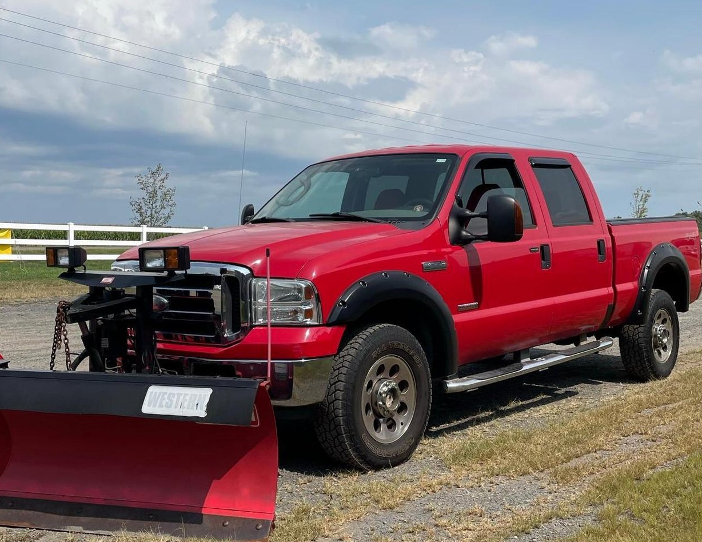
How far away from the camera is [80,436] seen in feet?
14.3

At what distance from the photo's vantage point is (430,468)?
16.7 ft

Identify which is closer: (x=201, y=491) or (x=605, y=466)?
(x=201, y=491)

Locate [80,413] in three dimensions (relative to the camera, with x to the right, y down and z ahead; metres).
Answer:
(-1.26, 0.66, 3.96)

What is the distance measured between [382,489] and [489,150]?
9.46ft

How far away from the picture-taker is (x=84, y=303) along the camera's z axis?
4.92 meters

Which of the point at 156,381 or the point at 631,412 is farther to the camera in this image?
the point at 631,412

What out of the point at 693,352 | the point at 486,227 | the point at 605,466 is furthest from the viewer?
the point at 693,352

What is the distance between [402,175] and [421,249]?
3.13 feet

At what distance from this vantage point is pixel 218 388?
3.88 meters

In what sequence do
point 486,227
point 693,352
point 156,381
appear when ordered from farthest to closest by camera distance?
point 693,352, point 486,227, point 156,381

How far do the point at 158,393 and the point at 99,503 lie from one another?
0.72 metres

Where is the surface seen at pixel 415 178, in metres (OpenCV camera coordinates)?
(0.46, -0.66, 6.06)

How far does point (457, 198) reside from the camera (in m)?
5.89

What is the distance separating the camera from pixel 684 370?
8446mm

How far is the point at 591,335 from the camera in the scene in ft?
26.2

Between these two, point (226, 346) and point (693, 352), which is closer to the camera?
point (226, 346)

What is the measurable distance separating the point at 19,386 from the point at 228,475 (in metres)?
1.11

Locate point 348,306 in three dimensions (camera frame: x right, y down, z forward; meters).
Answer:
(-0.01, 0.20, 4.81)

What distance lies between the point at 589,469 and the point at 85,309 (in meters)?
2.98

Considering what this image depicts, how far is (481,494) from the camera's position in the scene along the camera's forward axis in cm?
460

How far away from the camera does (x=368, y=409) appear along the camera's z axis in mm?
4929

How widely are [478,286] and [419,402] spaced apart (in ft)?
3.35
